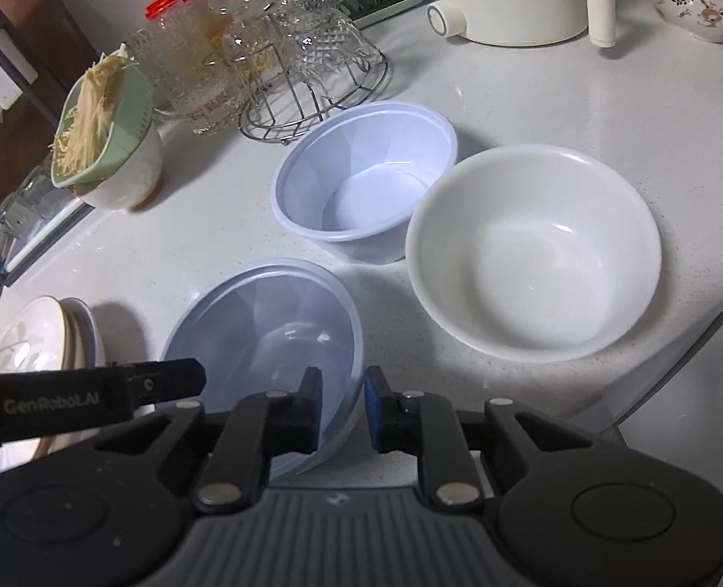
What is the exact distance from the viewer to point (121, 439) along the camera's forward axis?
0.226ft

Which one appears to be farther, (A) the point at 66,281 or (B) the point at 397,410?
(A) the point at 66,281

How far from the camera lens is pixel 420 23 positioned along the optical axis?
395 millimetres

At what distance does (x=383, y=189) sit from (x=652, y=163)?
189 mm

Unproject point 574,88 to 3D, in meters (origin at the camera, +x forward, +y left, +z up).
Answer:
(0.263, -0.173, 0.161)

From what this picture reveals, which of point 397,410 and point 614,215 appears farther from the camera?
point 614,215

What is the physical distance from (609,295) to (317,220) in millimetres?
184

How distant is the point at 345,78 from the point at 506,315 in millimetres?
243

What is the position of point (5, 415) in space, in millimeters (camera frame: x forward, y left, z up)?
(68, 87, -32)

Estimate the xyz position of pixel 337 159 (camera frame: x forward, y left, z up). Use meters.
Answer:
(0.277, 0.016, 0.095)

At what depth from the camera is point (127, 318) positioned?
301 millimetres

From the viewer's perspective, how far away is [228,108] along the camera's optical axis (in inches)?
15.52

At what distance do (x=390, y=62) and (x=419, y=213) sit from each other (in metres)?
0.26

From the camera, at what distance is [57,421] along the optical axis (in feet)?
0.28

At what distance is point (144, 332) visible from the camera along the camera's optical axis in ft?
0.94

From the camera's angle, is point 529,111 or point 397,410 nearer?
point 397,410

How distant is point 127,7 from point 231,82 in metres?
0.23

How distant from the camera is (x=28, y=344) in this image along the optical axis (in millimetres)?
291

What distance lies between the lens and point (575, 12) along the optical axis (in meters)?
0.27

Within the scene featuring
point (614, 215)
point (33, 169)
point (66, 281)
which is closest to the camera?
point (614, 215)

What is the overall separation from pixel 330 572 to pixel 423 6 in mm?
554

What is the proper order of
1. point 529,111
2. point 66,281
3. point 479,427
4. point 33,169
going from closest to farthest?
1. point 479,427
2. point 529,111
3. point 66,281
4. point 33,169

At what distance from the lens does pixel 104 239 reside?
38.7 cm
